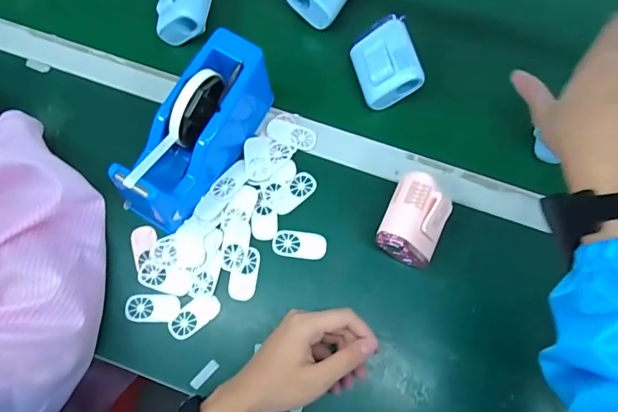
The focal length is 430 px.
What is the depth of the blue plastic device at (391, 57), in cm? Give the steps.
Opposite edges: (373, 26), (401, 100)
Physical span ≈ 9.2 cm
Span in the image = √((401 − 373)² + (100 − 26)²) = 79 px
Distance from the camera = focal length × physical span ÷ span in the image = 430 × 9.2 ÷ 79 = 50.1 cm
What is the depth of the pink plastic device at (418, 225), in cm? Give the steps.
Opposite edges: (431, 176), (395, 259)
Physical span ≈ 9.5 cm
Span in the image = √((431 − 395)² + (259 − 176)²) = 90 px
Distance from the camera = focal length × physical span ÷ span in the image = 430 × 9.5 ÷ 90 = 45.4 cm
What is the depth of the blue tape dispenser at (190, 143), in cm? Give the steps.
Opposite edges: (259, 48), (134, 213)
Physical span ≈ 21.9 cm
Span in the image = √((259 − 134)² + (213 − 48)²) = 207 px
Distance from the camera = focal length × physical span ÷ span in the image = 430 × 21.9 ÷ 207 = 45.5 cm
